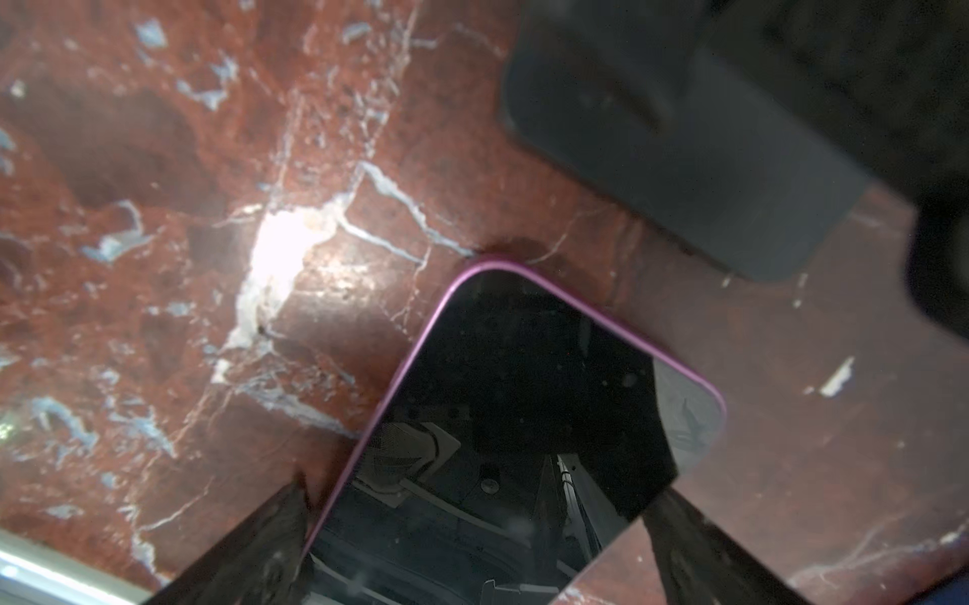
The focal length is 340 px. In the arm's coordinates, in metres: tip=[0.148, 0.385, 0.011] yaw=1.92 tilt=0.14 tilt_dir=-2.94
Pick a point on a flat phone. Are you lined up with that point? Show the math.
Flat phone: at (525, 393)
Going straight down, the gripper lands at: (476, 499)
Error right in the image ~ 0.011 m
Error up in the image ~ 0.034 m
Image right, in the arm's axes = (cos(yaw), sin(yaw)) = (cos(1.92), sin(1.92)) = (-0.342, 0.940)
Image up, in the arm's axes = (-sin(yaw), cos(yaw)) = (-0.940, -0.342)
Move = error right * image right + error up * image up = 0.011 * (-0.342, 0.940) + 0.034 * (-0.940, -0.342) = (-0.036, -0.001) m
New position = tip + move = (0.148, 0.385) + (-0.036, -0.001) = (0.112, 0.384) m
Distance to move = sqrt((-0.036)**2 + (-0.001)**2) = 0.036 m
Lined up (within 0.02 m)? 0.036 >= 0.02, so no
